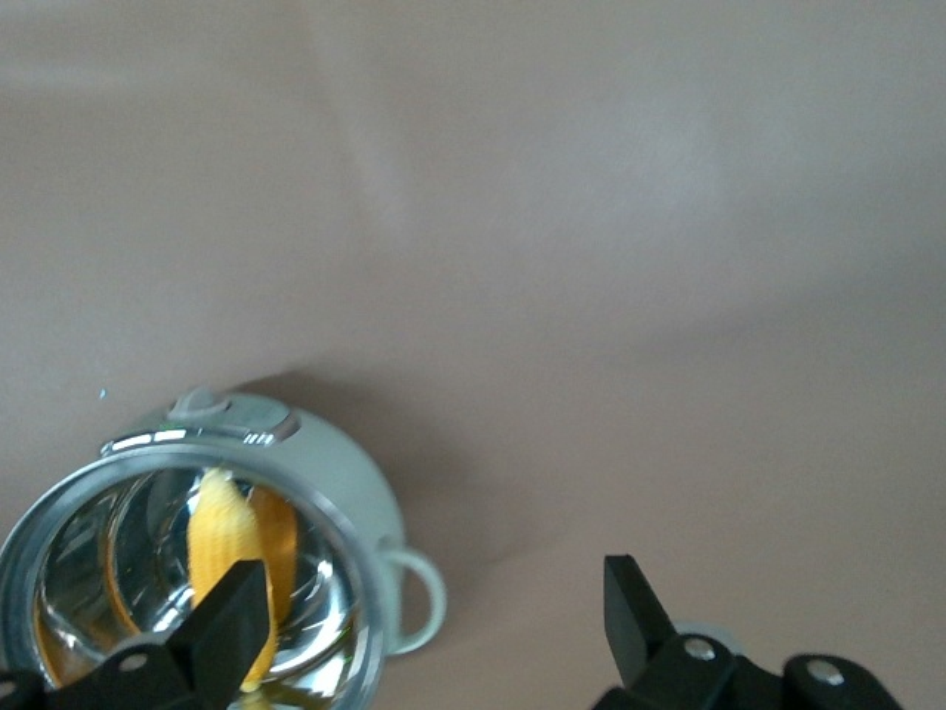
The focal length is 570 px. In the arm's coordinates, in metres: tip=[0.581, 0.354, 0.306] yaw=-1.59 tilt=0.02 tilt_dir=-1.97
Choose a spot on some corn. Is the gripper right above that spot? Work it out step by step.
Corn: at (222, 528)
Going straight down, the gripper lands at: (452, 385)
Error right in the picture ≈ -0.138 m
Error up in the picture ≈ -0.063 m
Picture right, in the arm's axes = (cos(yaw), sin(yaw)) = (cos(-1.59), sin(-1.59)) = (-0.019, -1.000)
Picture up, in the arm's axes = (-sin(yaw), cos(yaw)) = (1.000, -0.019)
Move = error right × picture right + error up × picture up = -0.138 × (-0.019, -1.000) + (-0.063) × (1.000, -0.019) = (-0.060, 0.139) m
New position = tip + move = (0.581, 0.354) + (-0.060, 0.139) = (0.521, 0.493) m
Length of the move = √((-0.060)² + 0.139²) = 0.151 m
Lined up (within 0.02 m)? 0.151 ≥ 0.02, so no
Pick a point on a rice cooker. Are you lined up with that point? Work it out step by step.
Rice cooker: at (93, 561)
Going straight down, the gripper lands at: (452, 385)
Error right in the picture ≈ -0.240 m
Error up in the picture ≈ -0.100 m
Picture right, in the arm's axes = (cos(yaw), sin(yaw)) = (cos(-1.59), sin(-1.59)) = (-0.019, -1.000)
Picture up, in the arm's axes = (-sin(yaw), cos(yaw)) = (1.000, -0.019)
Move = error right × picture right + error up × picture up = -0.240 × (-0.019, -1.000) + (-0.100) × (1.000, -0.019) = (-0.095, 0.242) m
New position = tip + move = (0.581, 0.354) + (-0.095, 0.242) = (0.486, 0.596) m
Length of the move = √((-0.095)² + 0.242²) = 0.260 m
Lined up (within 0.02 m)? 0.260 ≥ 0.02, so no
